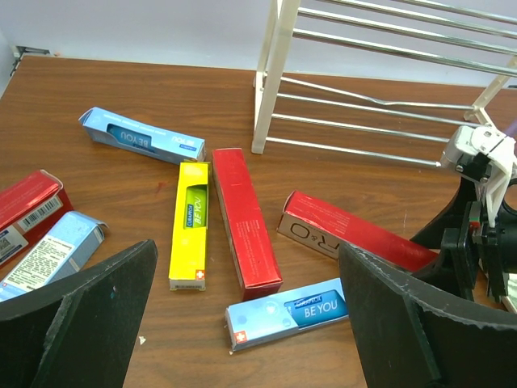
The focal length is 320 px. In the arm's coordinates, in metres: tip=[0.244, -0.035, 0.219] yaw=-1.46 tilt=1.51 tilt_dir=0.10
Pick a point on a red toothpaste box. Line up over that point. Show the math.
Red toothpaste box: at (317, 224)
Going straight down, the gripper lands at: (221, 351)
Offset right in the picture ≈ 0.099 m
Offset up in the picture ≈ 0.130 m
Picture right, in the arm's axes = (cos(yaw), sin(yaw)) = (cos(-1.46), sin(-1.46)) = (0.111, -0.994)
Picture up, in the arm's axes = (-sin(yaw), cos(yaw)) = (0.994, 0.111)
Move = offset right × picture right + offset up × picture up = 0.099 × (0.111, -0.994) + 0.130 × (0.994, 0.111) = (0.140, -0.084) m
Goal = tip + move = (0.244, -0.035) + (0.140, -0.084) = (0.384, -0.119) m
Distance to move = √(0.140² + (-0.084)²) = 0.163 m
Lined up to begin with (within 0.02 m)? 0.163 ≥ 0.02, so no
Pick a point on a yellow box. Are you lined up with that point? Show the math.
Yellow box: at (191, 217)
Going straight down, the gripper lands at: (221, 351)
Offset right in the picture ≈ -0.047 m
Offset up in the picture ≈ 0.133 m
Picture right, in the arm's axes = (cos(yaw), sin(yaw)) = (cos(-1.46), sin(-1.46)) = (0.111, -0.994)
Picture up, in the arm's axes = (-sin(yaw), cos(yaw)) = (0.994, 0.111)
Move = offset right × picture right + offset up × picture up = -0.047 × (0.111, -0.994) + 0.133 × (0.994, 0.111) = (0.127, 0.061) m
Goal = tip + move = (0.244, -0.035) + (0.127, 0.061) = (0.371, 0.026) m
Distance to move = √(0.127² + 0.061²) = 0.141 m
Lined up (within 0.02 m)? 0.141 ≥ 0.02, so no
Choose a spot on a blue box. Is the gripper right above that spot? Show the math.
Blue box: at (108, 128)
Going straight down, the gripper lands at: (221, 351)
Offset right in the picture ≈ -0.173 m
Offset up in the picture ≈ 0.261 m
Picture right, in the arm's axes = (cos(yaw), sin(yaw)) = (cos(-1.46), sin(-1.46)) = (0.111, -0.994)
Picture up, in the arm's axes = (-sin(yaw), cos(yaw)) = (0.994, 0.111)
Move = offset right × picture right + offset up × picture up = -0.173 × (0.111, -0.994) + 0.261 × (0.994, 0.111) = (0.240, 0.201) m
Goal = tip + move = (0.244, -0.035) + (0.240, 0.201) = (0.484, 0.166) m
Distance to move = √(0.240² + 0.201²) = 0.313 m
Lined up (within 0.02 m)? 0.313 ≥ 0.02, so no
